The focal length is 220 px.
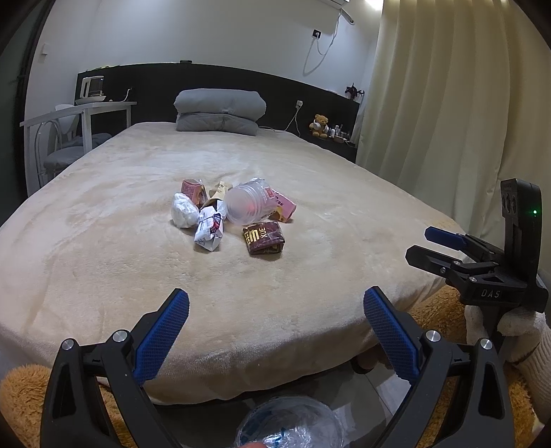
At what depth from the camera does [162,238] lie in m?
0.284

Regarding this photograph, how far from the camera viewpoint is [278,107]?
1940 mm

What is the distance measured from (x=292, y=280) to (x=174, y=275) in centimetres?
16.1

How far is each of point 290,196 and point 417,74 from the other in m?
1.886

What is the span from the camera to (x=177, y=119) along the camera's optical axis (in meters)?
1.411

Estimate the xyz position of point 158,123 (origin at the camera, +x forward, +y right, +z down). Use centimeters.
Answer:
(148.2, -96.5, -83.4)

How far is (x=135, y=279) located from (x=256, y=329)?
6.28 inches

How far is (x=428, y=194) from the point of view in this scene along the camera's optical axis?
1.222 meters

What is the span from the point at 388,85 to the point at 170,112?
2.047m

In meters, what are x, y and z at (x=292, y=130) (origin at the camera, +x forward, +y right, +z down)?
(2.111, 0.173, -0.962)

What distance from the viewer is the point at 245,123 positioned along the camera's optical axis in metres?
1.513

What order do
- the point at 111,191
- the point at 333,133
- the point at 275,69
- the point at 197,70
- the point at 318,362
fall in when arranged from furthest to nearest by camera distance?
the point at 333,133
the point at 275,69
the point at 197,70
the point at 111,191
the point at 318,362

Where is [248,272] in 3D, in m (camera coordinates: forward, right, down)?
(0.293, -0.037, 0.066)

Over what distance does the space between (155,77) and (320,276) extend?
6.759ft

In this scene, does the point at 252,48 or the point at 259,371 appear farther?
the point at 252,48

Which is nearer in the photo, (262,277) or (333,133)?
(262,277)

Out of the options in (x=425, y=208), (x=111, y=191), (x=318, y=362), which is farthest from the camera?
(x=425, y=208)

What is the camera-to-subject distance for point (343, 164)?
1093 millimetres

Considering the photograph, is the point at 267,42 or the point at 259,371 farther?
the point at 267,42

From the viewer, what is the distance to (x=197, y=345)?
198 mm

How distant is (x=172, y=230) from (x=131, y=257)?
0.081 m

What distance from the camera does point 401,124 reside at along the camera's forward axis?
1.582 m

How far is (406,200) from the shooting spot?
2.495 ft
